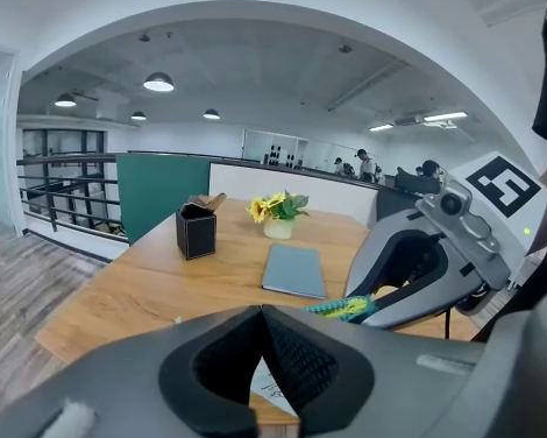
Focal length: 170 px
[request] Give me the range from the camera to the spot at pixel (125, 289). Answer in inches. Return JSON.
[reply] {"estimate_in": 11.3}
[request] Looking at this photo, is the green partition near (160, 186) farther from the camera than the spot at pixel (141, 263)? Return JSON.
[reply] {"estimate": true}
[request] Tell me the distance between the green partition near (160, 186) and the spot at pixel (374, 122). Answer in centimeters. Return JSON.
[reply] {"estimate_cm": 629.7}
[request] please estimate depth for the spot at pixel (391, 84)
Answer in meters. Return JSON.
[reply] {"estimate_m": 2.792}
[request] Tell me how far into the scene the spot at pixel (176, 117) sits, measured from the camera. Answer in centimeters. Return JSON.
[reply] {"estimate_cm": 475.6}
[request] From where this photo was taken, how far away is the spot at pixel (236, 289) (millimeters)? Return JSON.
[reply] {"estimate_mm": 373}
